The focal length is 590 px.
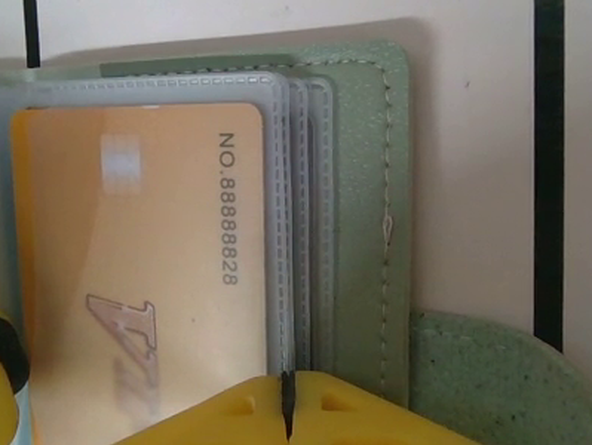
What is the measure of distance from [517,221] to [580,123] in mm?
16

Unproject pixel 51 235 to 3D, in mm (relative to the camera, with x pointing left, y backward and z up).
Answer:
(46, -110, -2)

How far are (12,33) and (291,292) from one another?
0.09m

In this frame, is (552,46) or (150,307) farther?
(150,307)

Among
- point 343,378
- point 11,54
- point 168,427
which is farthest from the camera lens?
point 11,54

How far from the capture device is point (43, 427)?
11.8cm

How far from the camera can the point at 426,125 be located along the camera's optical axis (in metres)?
0.09

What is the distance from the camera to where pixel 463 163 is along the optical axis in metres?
0.09

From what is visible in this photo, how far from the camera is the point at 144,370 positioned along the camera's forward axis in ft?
0.34

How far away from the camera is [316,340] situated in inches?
3.75

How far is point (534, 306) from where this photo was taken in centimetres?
8.7

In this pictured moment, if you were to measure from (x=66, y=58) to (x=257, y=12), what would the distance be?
0.147 ft

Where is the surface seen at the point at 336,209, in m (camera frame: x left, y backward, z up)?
(-0.006, -0.093, 0.002)

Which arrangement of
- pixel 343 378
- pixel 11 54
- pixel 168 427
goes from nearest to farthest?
pixel 168 427 < pixel 343 378 < pixel 11 54

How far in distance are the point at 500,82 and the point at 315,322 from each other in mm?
46

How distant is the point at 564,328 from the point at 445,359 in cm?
1.8

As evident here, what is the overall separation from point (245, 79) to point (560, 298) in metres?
0.06

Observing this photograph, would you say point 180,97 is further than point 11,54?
No

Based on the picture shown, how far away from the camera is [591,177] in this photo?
0.268ft

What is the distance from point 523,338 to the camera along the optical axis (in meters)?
0.09

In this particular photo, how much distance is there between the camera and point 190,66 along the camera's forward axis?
0.10 metres

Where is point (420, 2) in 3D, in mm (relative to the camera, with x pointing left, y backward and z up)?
(-19, -87, 33)
